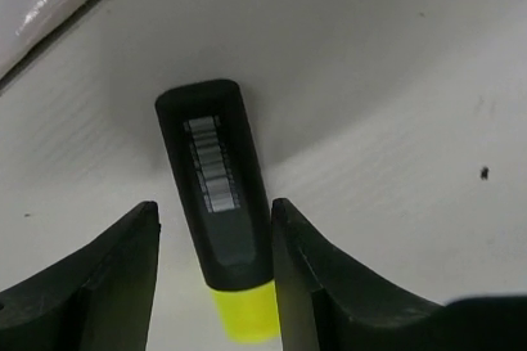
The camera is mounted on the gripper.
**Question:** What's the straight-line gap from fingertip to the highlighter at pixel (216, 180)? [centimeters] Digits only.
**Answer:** 0.9

